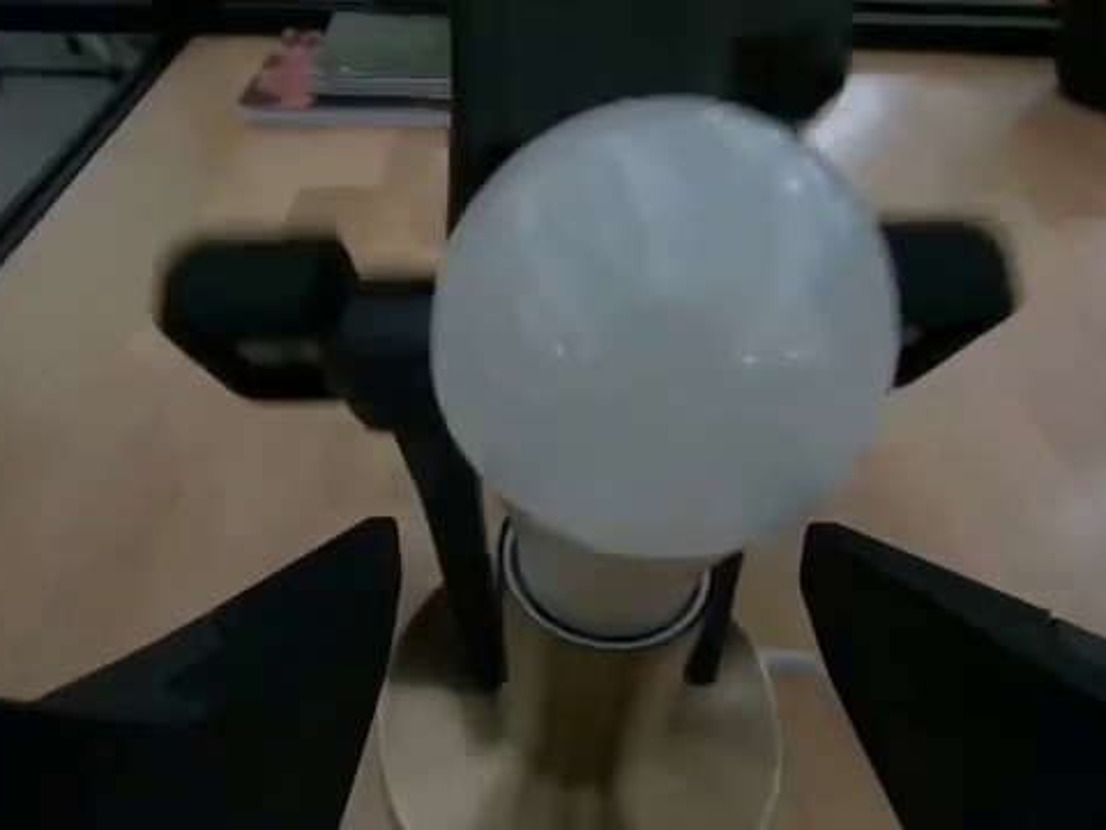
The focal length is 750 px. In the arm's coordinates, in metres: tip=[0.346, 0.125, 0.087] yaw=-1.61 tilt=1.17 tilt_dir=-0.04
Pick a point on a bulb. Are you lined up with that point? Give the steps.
Bulb: pixel (660, 326)
Where the gripper would land, going straight down: (586, 655)
Gap right in the picture ≈ 0.003 m
Gap up in the picture ≈ 0.000 m
Picture right, in the arm's axes = (cos(yaw), sin(yaw)) = (cos(-1.61), sin(-1.61)) = (-0.039, -0.999)
Picture up, in the arm's axes = (-sin(yaw), cos(yaw)) = (0.999, -0.039)
Move = gap right * picture right + gap up * picture up = 0.003 * (-0.039, -0.999) + 0.000 * (0.999, -0.039) = (0.000, -0.003) m
Goal = tip + move = (0.346, 0.125) + (0.000, -0.003) = (0.346, 0.122) m
Length of the move = sqrt(0.000^2 + (-0.003)^2) = 0.003 m
Lined up (within 0.02 m)? 0.003 < 0.02, so yes
